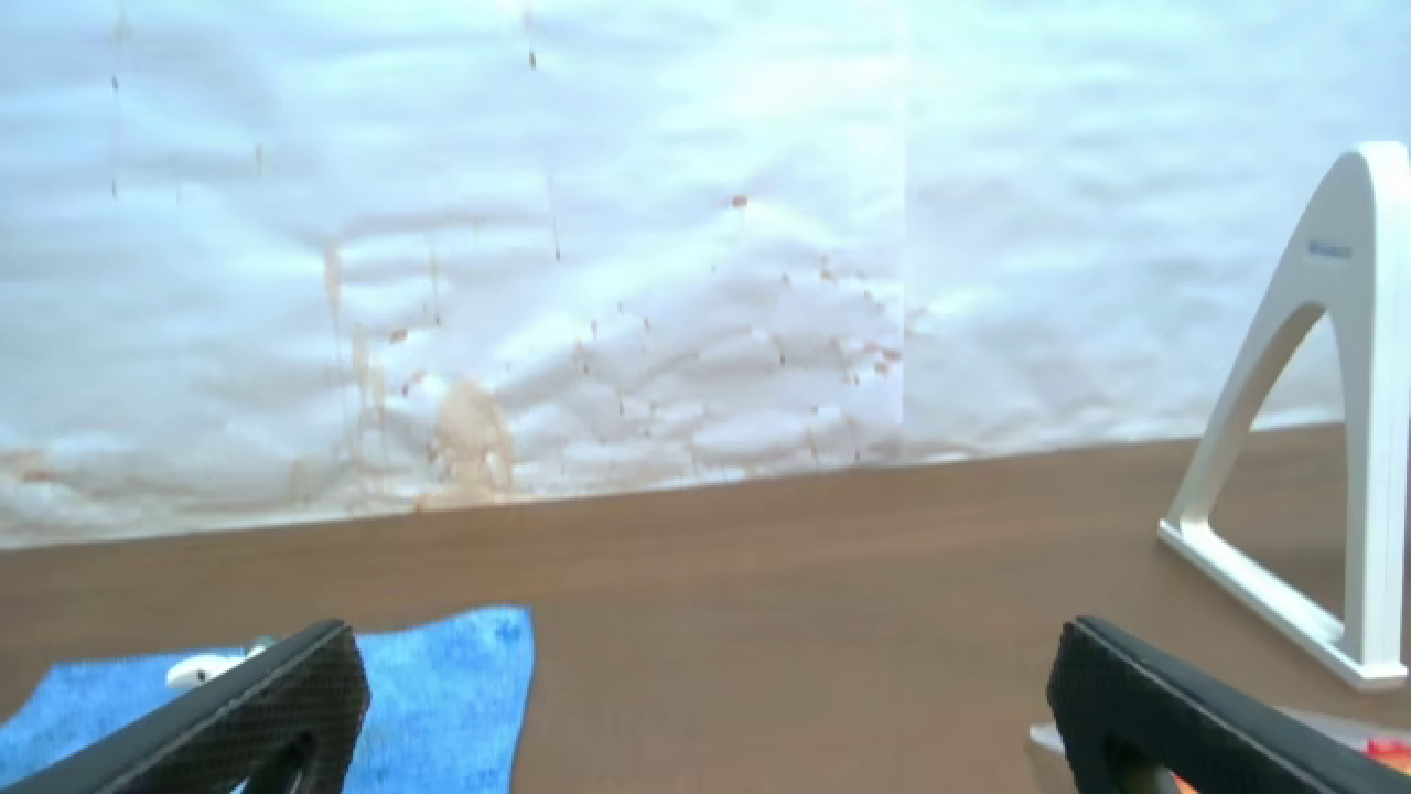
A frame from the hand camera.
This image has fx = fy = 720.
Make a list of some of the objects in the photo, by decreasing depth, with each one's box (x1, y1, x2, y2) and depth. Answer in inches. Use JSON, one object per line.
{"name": "blue cloth towel", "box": [0, 607, 534, 794], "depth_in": 15.7}
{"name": "white plastic stand", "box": [1160, 143, 1411, 690], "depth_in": 14.8}

